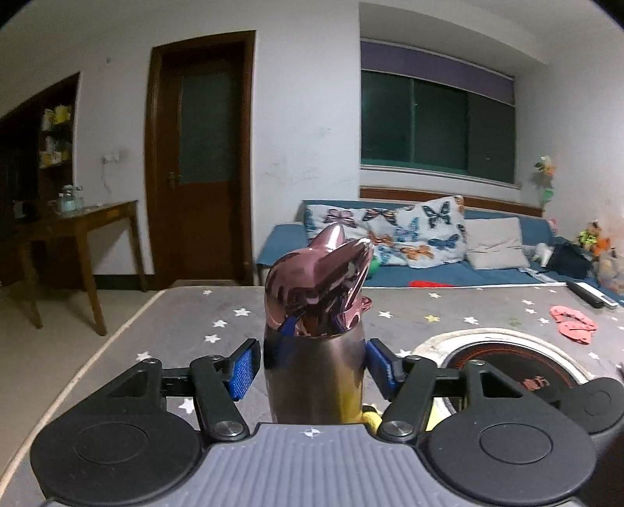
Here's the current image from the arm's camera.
what is distance of the spot at 535,204 to the camera
No need to be exact.
Answer: 2.2 meters
Could you figure out which of the spot at 277,117 and the spot at 440,77 is farther away?
Answer: the spot at 440,77
From the camera's point of view, which is nearer: the spot at 242,50 or the spot at 524,181?
Answer: the spot at 242,50
So how far away from us is the spot at 514,164 in this picture? No need to be exact.
Answer: 2.5 meters
